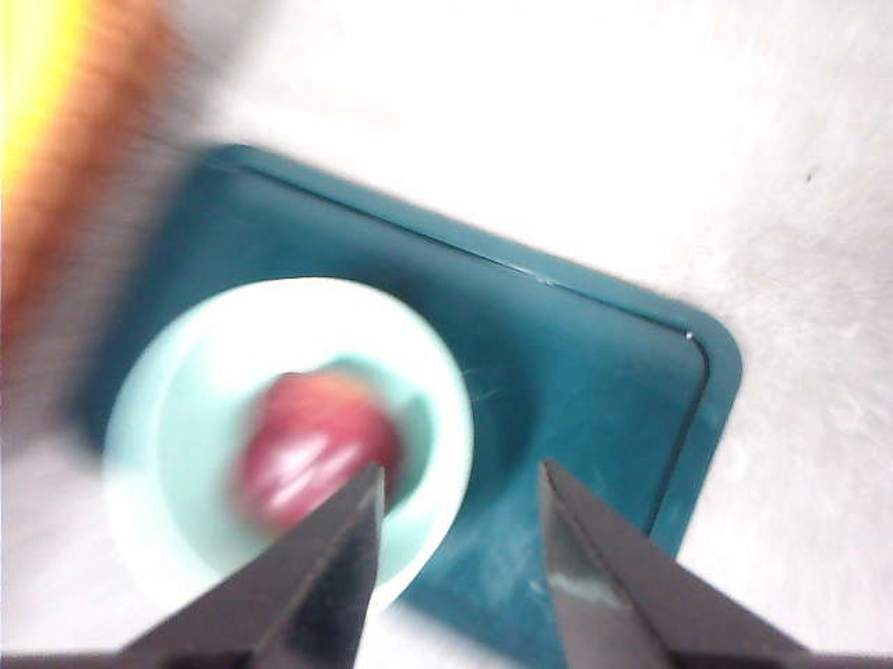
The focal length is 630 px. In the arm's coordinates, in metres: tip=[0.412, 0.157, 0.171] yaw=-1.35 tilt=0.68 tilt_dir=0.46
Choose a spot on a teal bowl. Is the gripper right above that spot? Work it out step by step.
Teal bowl: at (184, 404)
Spot straight below the gripper: (522, 501)
Gap right in the image ~ -0.123 m
Gap up in the image ~ 0.034 m
Image right, in the arm's axes = (cos(yaw), sin(yaw)) = (cos(-1.35), sin(-1.35)) = (0.219, -0.976)
Image up, in the arm's axes = (-sin(yaw), cos(yaw)) = (0.976, 0.219)
Move = gap right * image right + gap up * image up = -0.123 * (0.219, -0.976) + 0.034 * (0.976, 0.219) = (0.006, 0.127) m
Goal = tip + move = (0.412, 0.157) + (0.006, 0.127) = (0.418, 0.284) m
Length of the move = sqrt(0.006**2 + 0.127**2) = 0.127 m
Lined up (within 0.02 m)? 0.127 >= 0.02, so no
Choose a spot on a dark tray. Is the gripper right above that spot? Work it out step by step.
Dark tray: at (593, 372)
Spot straight below the gripper: (522, 501)
Gap right in the image ~ 0.031 m
Gap up in the image ~ 0.050 m
Image right, in the arm's axes = (cos(yaw), sin(yaw)) = (cos(-1.35), sin(-1.35)) = (0.219, -0.976)
Image up, in the arm's axes = (-sin(yaw), cos(yaw)) = (0.976, 0.219)
Move = gap right * image right + gap up * image up = 0.031 * (0.219, -0.976) + 0.050 * (0.976, 0.219) = (0.056, -0.019) m
Goal = tip + move = (0.412, 0.157) + (0.056, -0.019) = (0.468, 0.138) m
Length of the move = sqrt(0.056**2 + (-0.019)**2) = 0.059 m
Lined up (within 0.02 m)? 0.059 >= 0.02, so no
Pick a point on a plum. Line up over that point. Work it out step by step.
Plum: at (324, 425)
Spot straight below the gripper: (522, 501)
Gap right in the image ~ -0.067 m
Gap up in the image ~ 0.025 m
Image right, in the arm's axes = (cos(yaw), sin(yaw)) = (cos(-1.35), sin(-1.35)) = (0.219, -0.976)
Image up, in the arm's axes = (-sin(yaw), cos(yaw)) = (0.976, 0.219)
Move = gap right * image right + gap up * image up = -0.067 * (0.219, -0.976) + 0.025 * (0.976, 0.219) = (0.010, 0.071) m
Goal = tip + move = (0.412, 0.157) + (0.010, 0.071) = (0.422, 0.228) m
Length of the move = sqrt(0.010**2 + 0.071**2) = 0.072 m
Lined up to begin with (within 0.02 m)? 0.072 >= 0.02, so no
